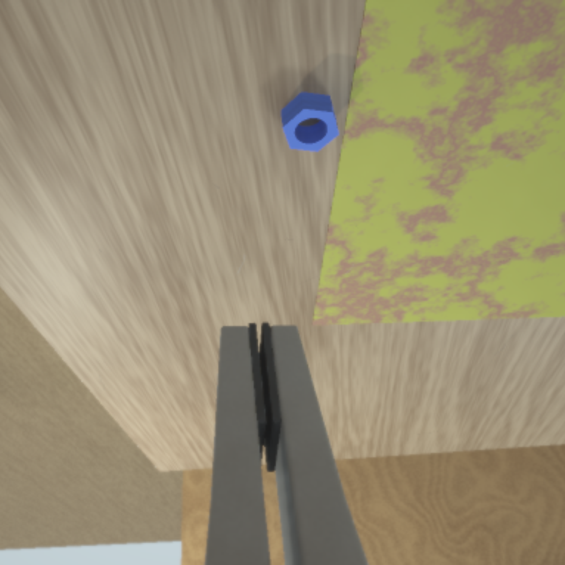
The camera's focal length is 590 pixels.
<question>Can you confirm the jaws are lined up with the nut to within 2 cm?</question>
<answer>no</answer>
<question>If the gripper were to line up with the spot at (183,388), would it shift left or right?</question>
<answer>left</answer>
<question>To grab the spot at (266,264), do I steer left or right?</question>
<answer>right</answer>
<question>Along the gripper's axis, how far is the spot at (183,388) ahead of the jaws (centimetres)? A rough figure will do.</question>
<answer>20 cm</answer>
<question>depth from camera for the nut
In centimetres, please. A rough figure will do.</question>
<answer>23 cm</answer>
